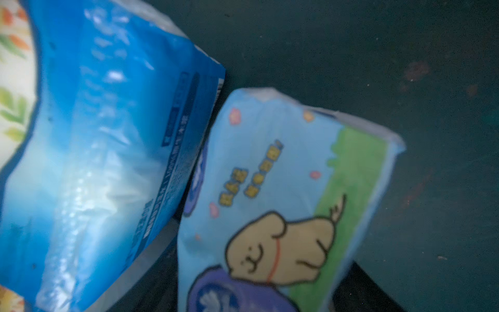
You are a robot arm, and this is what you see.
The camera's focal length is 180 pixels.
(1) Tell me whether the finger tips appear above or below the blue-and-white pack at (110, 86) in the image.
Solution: below
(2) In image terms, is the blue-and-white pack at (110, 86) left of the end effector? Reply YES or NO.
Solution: YES
